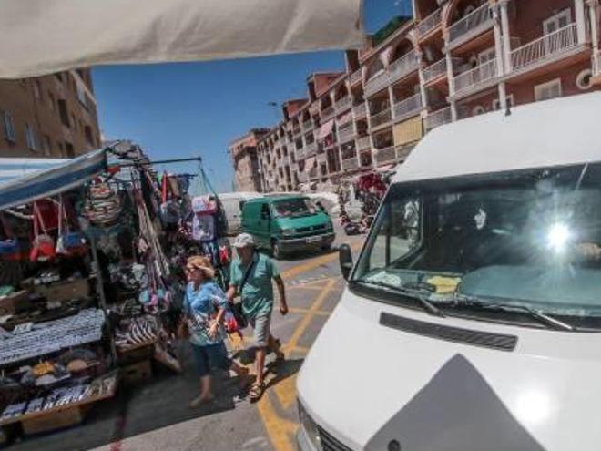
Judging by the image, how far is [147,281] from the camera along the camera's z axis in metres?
6.87

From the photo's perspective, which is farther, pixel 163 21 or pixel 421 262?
pixel 421 262

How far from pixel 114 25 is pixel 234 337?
6.86 metres

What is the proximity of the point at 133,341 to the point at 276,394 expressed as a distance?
6.86 ft

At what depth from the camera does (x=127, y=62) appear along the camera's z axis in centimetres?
122

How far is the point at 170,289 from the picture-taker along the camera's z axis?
6.85m

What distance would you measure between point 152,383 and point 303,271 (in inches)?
286

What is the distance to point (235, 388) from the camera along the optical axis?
5.85 m

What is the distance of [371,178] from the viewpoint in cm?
2300

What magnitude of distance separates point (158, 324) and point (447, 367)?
16.4 ft

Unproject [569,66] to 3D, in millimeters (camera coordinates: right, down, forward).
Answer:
(11123, -6589, 19000)

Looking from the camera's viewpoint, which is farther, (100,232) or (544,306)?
(100,232)

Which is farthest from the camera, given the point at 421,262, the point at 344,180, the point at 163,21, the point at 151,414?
the point at 344,180

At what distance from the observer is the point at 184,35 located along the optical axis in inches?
48.5

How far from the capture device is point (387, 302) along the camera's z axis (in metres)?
2.99

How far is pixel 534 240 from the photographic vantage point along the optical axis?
2.74 metres

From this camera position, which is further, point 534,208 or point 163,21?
point 534,208

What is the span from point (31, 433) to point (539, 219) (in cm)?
567

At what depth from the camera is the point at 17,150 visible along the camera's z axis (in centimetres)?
1876

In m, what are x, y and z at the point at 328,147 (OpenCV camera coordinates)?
(3.03, -8.38, 51.04)

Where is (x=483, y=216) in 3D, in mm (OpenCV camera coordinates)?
(1232, -61, 3141)

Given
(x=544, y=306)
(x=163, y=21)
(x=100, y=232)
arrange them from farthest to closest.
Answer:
(x=100, y=232), (x=544, y=306), (x=163, y=21)

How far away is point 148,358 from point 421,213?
14.8 ft
